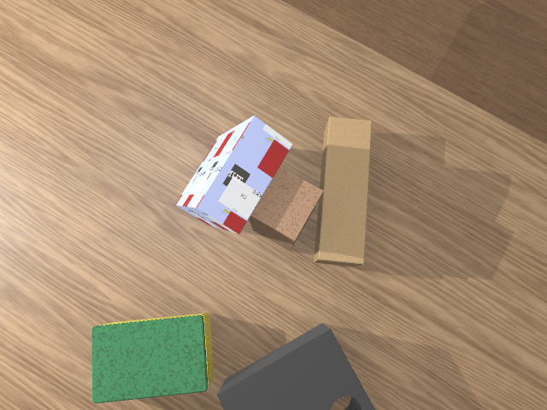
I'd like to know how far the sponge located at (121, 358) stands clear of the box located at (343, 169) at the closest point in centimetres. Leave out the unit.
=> 11
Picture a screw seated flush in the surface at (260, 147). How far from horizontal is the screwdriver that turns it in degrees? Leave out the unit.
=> 66
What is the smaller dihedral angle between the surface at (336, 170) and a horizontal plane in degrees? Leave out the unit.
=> 0
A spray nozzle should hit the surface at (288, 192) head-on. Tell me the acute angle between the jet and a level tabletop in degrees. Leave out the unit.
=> 90
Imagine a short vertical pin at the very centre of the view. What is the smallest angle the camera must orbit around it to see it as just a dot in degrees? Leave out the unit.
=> 12
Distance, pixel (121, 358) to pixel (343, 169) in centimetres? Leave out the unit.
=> 25
